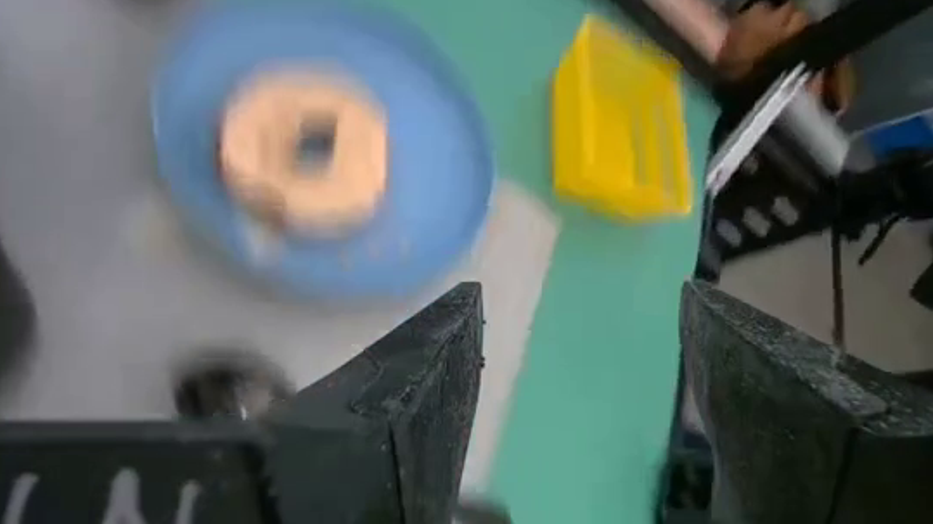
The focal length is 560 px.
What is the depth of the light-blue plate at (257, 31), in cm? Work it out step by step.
Physical span ≈ 19.1 cm
Opposite edges: (156, 146), (489, 146)
Span in pixels = 489 - 156 = 333 px
Depth = focal length · physical span / span in pixels = 560 · 19.1 / 333 = 32.1 cm
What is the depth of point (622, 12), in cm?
58.9
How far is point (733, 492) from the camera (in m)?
0.086
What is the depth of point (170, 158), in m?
0.260
